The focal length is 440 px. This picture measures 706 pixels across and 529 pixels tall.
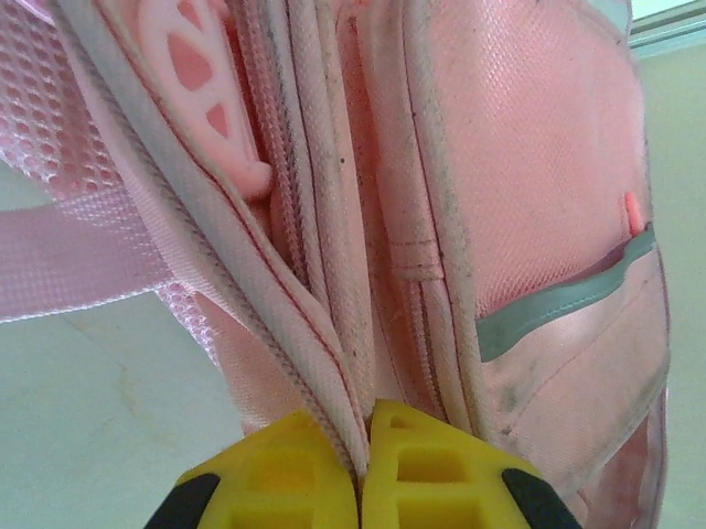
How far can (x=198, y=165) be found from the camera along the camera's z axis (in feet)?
0.21

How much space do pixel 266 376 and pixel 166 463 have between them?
66 mm

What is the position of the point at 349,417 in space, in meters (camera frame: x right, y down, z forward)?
(-0.001, 0.024, 0.068)

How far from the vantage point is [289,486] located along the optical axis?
63 mm

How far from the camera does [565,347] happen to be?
13.4 centimetres

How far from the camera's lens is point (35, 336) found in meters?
0.10

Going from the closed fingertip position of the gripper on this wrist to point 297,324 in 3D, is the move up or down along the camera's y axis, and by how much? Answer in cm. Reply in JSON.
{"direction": "up", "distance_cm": 2.6}

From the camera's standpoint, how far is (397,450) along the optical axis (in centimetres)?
7.0

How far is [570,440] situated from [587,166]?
0.10 meters

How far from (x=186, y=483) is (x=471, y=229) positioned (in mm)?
75

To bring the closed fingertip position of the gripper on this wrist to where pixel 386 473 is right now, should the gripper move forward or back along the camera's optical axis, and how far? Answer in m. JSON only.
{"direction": "back", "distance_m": 0.030}

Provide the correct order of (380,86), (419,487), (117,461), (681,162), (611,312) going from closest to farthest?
(419,487) < (380,86) < (117,461) < (611,312) < (681,162)

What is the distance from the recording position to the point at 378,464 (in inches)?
2.57

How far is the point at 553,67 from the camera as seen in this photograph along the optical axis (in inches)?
5.55

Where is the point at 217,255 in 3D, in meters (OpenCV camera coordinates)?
(-0.020, -0.001, 0.064)

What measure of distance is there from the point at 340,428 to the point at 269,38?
0.07 meters

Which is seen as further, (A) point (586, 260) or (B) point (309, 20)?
(A) point (586, 260)

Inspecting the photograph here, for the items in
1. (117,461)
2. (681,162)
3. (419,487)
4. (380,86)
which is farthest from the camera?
(681,162)

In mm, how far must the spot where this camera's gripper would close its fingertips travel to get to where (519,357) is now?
47

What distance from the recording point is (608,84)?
0.18 meters

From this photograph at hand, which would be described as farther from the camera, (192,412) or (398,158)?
(192,412)

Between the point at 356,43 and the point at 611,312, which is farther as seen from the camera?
the point at 611,312

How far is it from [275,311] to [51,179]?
6.8cm

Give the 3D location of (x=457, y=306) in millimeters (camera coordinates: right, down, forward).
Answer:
(22, 9, 91)

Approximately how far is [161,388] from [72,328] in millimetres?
31

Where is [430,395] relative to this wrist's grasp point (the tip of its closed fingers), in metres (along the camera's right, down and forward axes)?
(0.015, -0.006, 0.000)

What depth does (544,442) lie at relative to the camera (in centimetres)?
11.8
